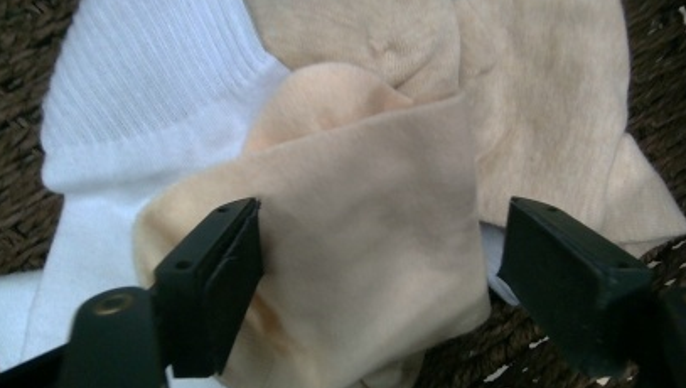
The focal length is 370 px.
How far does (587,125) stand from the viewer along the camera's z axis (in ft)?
0.386

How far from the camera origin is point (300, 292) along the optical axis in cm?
10.6

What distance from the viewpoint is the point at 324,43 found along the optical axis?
10.5 cm

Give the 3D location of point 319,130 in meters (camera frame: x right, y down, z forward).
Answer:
(-0.006, -0.016, 0.095)

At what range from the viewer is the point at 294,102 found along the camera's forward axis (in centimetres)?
9.6

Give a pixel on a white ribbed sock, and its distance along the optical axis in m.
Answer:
(149, 105), 0.105 m

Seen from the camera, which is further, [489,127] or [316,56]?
[489,127]

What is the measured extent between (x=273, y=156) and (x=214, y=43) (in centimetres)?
3.8

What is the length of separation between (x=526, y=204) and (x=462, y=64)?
5.3 centimetres

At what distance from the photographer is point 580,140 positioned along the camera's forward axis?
11.9 cm

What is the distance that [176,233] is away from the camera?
0.298 ft

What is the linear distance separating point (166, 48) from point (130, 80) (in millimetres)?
13

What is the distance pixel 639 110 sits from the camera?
0.522 ft

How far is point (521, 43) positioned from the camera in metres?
0.123

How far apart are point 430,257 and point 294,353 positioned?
5.1 cm

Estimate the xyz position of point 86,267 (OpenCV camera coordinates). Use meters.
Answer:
(-0.080, 0.023, 0.114)

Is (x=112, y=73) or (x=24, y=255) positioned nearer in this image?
(x=112, y=73)

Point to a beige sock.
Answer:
(369, 274)
